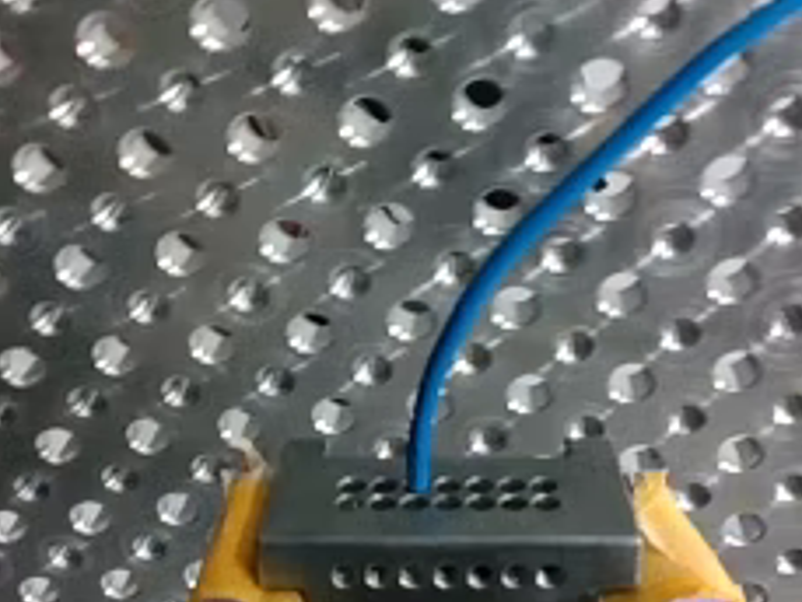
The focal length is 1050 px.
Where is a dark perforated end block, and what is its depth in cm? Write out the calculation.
Pixel: (499, 551)
Edge pixels: (264, 532), (635, 532)
Apparent size = 635 - 264 = 371 px
Physical size ≈ 4.0 cm
Depth = focal length × physical size / apparent size = 1050 × 4.0 / 371 = 11.3 cm
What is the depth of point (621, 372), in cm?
20.7
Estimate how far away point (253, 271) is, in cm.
19.9
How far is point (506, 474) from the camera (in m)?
0.123
